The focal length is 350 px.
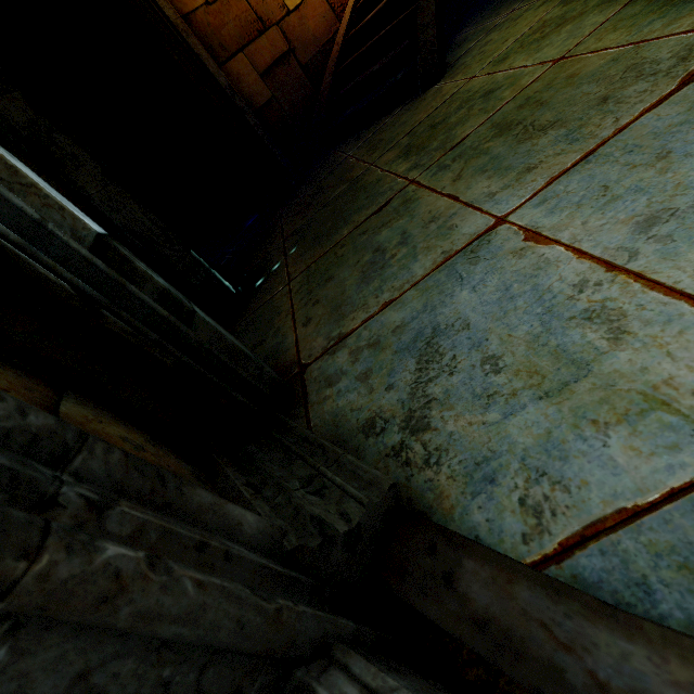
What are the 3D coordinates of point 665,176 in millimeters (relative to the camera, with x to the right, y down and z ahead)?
(1000, -536, 1090)

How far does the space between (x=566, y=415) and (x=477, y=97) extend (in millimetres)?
2830

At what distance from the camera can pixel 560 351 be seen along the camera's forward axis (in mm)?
933

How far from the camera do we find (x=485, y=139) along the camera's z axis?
209 cm

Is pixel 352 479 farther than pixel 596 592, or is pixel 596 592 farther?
pixel 352 479

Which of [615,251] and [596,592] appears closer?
[596,592]

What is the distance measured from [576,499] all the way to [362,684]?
521 mm

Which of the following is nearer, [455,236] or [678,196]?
[678,196]

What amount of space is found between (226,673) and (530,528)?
61 cm

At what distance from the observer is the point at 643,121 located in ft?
4.31

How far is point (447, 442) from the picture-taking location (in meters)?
0.97

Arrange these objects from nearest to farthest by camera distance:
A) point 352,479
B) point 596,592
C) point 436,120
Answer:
point 596,592
point 352,479
point 436,120

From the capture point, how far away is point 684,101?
1.25 m

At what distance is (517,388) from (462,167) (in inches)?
63.6

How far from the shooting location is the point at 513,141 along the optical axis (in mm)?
1854

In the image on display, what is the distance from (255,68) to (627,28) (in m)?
4.94

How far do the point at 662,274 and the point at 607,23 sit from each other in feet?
7.32

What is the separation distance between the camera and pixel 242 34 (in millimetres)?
4969

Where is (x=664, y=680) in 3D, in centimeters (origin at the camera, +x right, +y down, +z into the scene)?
(45, 47, 49)

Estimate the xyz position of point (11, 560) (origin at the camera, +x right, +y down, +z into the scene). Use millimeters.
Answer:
(-317, 201, 327)

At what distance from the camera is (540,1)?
130 inches

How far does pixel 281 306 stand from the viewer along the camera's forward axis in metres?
2.41

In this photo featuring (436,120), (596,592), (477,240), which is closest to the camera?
(596,592)
